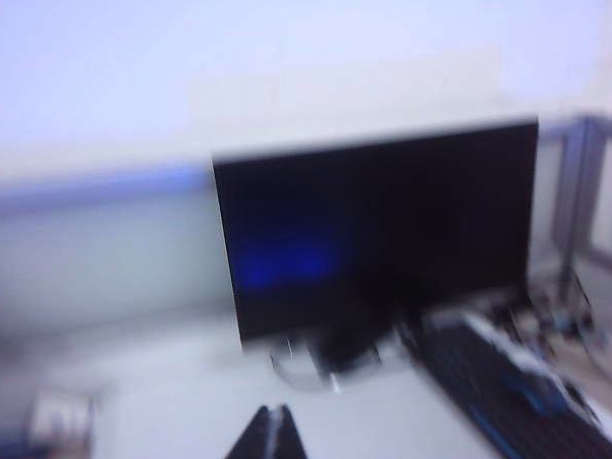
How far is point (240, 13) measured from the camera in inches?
28.89

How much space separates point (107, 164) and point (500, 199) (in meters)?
0.652

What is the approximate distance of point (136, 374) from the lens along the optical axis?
2.694ft

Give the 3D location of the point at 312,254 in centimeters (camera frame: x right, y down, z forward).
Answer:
(1.0, 4.1, 73.7)

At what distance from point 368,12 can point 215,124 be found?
1.052 feet

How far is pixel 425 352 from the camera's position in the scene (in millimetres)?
803

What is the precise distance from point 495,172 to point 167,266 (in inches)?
22.68

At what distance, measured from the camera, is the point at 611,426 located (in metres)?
0.646

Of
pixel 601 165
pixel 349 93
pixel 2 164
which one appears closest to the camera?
pixel 2 164

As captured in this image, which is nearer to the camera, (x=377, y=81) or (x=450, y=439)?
(x=450, y=439)

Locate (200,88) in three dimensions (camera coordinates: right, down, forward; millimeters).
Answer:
(-169, -227, 751)

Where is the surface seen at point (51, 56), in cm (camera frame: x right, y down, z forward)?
(-36.5, -24.8, 68.0)

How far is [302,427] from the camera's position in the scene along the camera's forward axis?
698mm

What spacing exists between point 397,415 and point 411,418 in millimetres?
22

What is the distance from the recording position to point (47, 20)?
2.185 feet

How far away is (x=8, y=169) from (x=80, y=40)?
0.221 meters

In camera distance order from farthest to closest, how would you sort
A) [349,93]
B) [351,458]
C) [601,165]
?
[601,165] > [349,93] > [351,458]

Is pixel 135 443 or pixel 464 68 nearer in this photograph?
pixel 135 443

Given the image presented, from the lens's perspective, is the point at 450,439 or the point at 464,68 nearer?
the point at 450,439

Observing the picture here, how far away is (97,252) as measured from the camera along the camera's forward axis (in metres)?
0.756

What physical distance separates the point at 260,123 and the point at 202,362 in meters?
0.442

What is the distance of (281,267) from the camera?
28.76 inches

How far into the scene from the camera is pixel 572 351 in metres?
0.867
